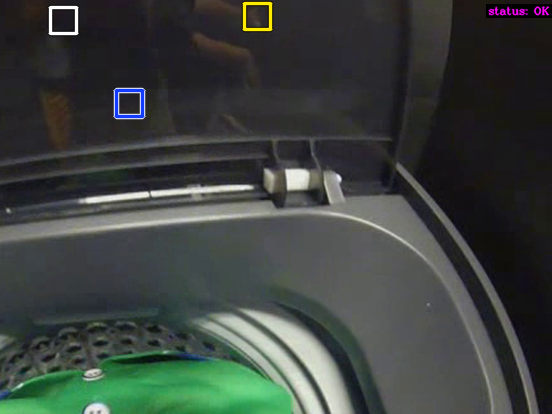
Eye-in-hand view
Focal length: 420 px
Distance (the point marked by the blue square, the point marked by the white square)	5.4 centimeters.
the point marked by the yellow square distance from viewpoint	17.5 centimeters.
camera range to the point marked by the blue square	18.1 centimeters.
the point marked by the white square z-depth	14.6 centimeters.
